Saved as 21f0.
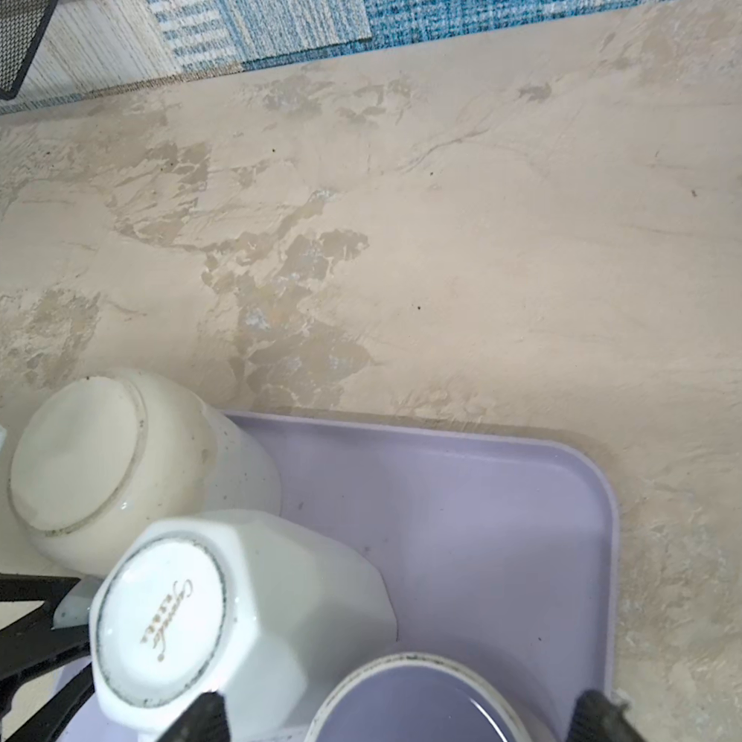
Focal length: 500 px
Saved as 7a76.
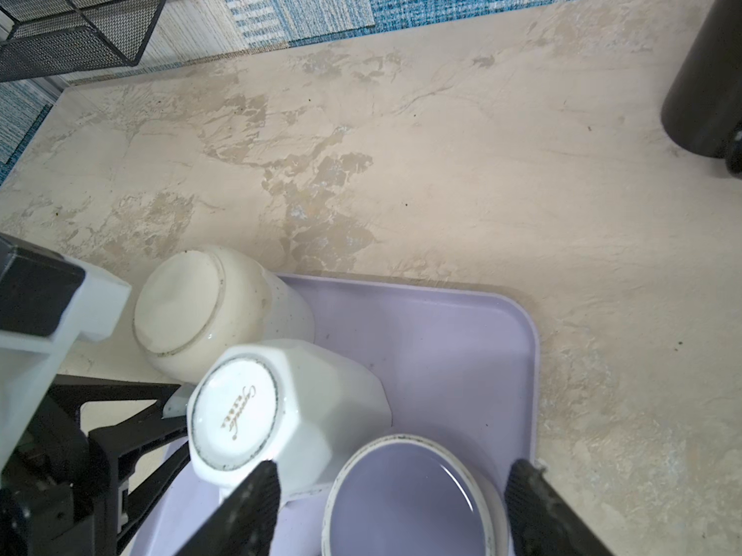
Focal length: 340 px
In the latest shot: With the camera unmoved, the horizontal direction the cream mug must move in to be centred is right.
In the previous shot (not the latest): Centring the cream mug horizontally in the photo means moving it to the right.
